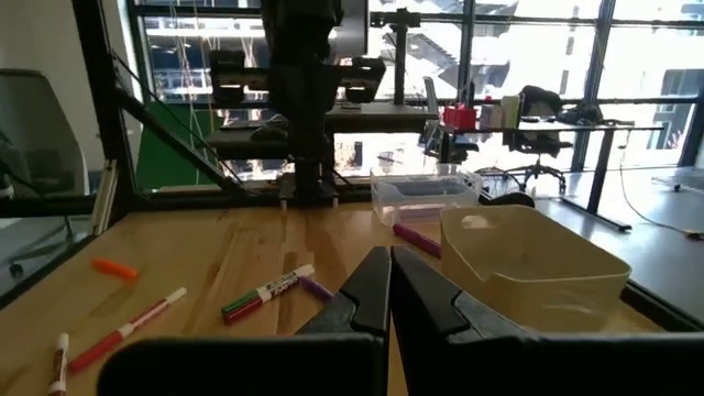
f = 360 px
Only counting the approach direction, the purple marker at pixel (316, 289) is forward of the fingertip plane by 27.6 centimetres.
For alignment with the white-and-brown marker at pixel (57, 372), the direction of travel is left.
To be in line with the purple marker at pixel (316, 289), the fingertips should slide 6.4 centimetres left.
